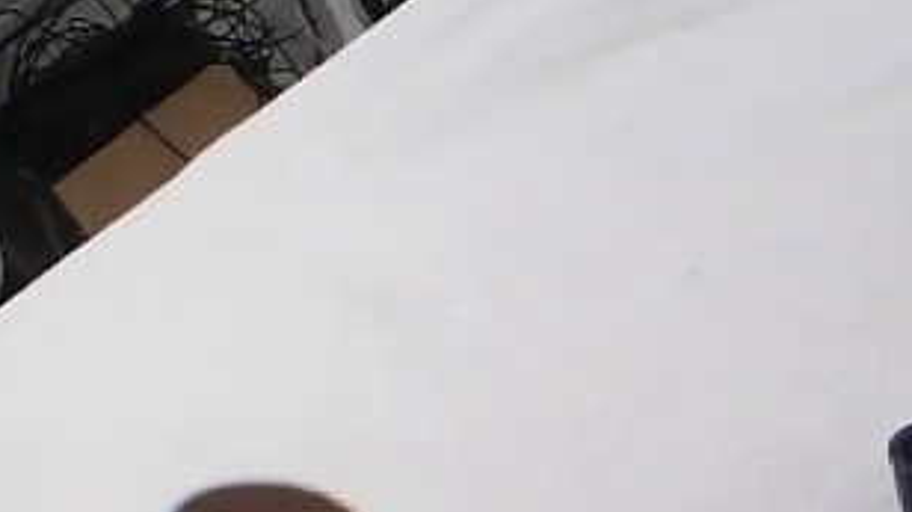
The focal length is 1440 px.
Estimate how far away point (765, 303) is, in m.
0.48
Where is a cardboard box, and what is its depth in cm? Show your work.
Position in the image: (152, 149)
Endpoints: (72, 214), (241, 79)
Span in the image = √((241 − 72)² + (214 − 79)²) = 216 px
Actual span ≈ 29.2 cm
Depth = focal length × actual span / span in the image = 1440 × 29.2 / 216 = 194.7 cm
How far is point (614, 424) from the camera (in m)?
0.47
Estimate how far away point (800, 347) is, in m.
0.46
